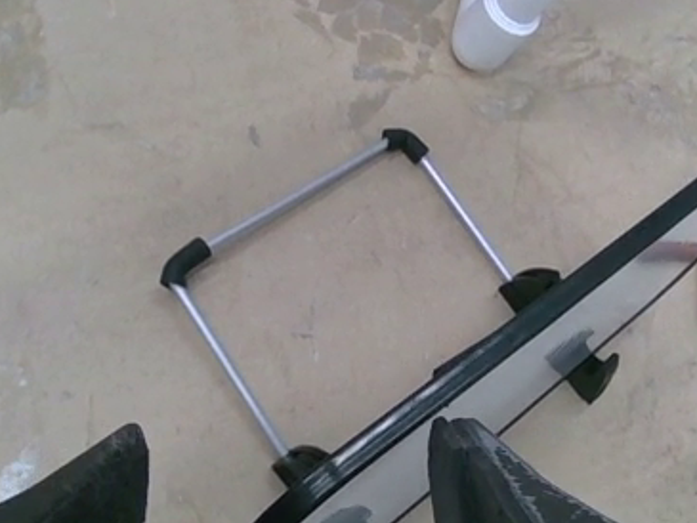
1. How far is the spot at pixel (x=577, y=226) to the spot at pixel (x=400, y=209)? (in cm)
Approx. 10.7 cm.
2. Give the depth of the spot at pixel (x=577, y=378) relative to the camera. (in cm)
Approx. 41.3 cm.
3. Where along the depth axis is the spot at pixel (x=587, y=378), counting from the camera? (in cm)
Approx. 40.8 cm.
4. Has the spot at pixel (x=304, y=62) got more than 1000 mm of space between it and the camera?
No.
